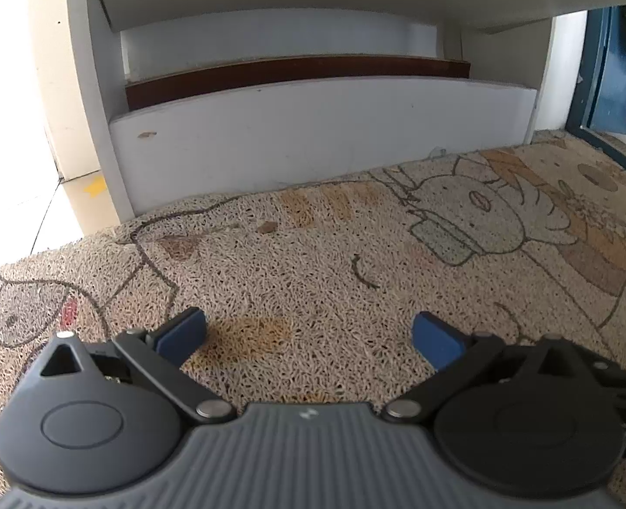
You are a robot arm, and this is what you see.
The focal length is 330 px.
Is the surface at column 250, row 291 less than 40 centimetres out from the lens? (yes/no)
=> yes
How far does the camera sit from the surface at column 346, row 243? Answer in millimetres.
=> 201 millimetres.
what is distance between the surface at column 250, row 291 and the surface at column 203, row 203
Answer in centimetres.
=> Roughly 8 centimetres.
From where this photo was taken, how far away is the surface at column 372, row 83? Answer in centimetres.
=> I'd say 22 centimetres.
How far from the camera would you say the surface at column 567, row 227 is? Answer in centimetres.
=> Depth: 22 centimetres.
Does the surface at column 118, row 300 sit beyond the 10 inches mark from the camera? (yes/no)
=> no
